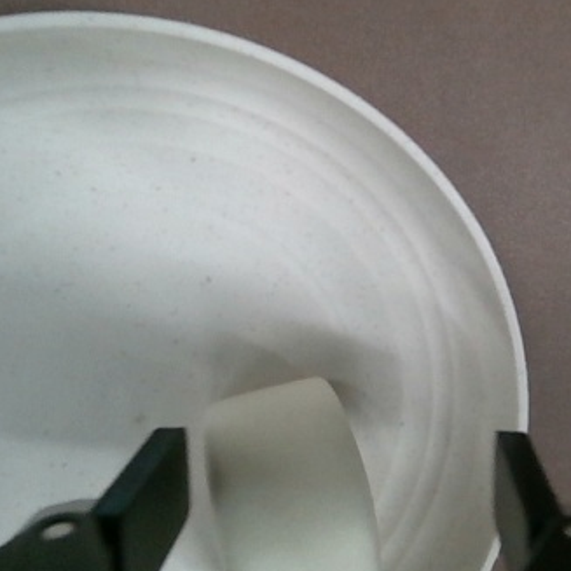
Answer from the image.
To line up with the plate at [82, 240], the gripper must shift left.
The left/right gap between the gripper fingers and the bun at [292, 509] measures 0.9 cm left.
